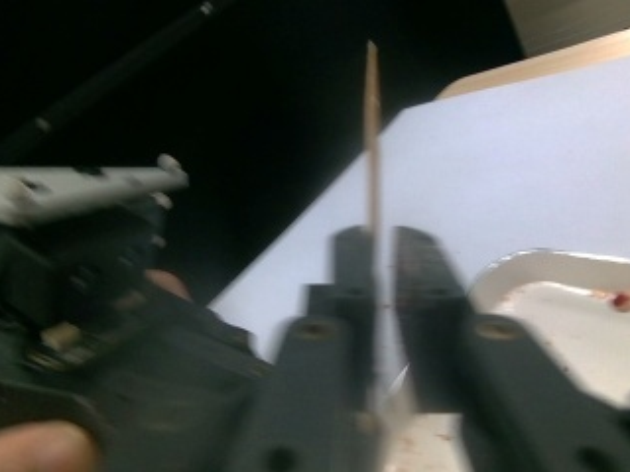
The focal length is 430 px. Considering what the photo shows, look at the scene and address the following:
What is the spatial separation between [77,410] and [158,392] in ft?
0.070

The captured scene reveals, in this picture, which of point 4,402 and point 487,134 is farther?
point 487,134

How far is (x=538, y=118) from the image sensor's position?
349 mm

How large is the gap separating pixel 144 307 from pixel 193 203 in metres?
0.919

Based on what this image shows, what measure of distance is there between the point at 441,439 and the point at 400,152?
1.157 feet

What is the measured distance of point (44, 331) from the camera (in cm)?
13.9

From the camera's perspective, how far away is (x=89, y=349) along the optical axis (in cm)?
14.0

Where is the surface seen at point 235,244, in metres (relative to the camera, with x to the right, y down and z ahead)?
(-0.196, 0.022, 1.081)

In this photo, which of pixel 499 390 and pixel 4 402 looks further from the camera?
pixel 4 402

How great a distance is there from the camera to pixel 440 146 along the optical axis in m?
0.431

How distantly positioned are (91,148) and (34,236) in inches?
39.19

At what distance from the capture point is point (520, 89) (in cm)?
40.9

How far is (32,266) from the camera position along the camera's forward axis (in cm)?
12.8

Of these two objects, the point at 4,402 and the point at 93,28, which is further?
the point at 93,28

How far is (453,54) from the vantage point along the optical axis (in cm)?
115.2

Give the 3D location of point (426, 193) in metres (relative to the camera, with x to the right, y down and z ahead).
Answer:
(0.099, -0.038, 0.376)

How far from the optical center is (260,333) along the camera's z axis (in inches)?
15.00

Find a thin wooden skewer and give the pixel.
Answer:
[373, 128]
